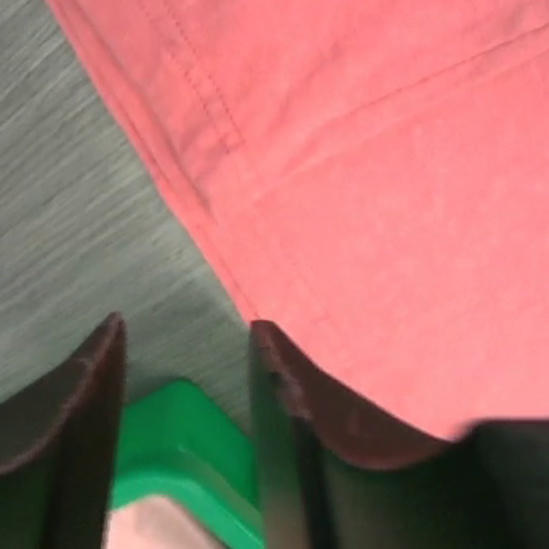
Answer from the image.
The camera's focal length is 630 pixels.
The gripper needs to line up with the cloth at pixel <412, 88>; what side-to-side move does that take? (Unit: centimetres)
6.7 cm to the right
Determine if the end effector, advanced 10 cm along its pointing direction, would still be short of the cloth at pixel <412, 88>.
no
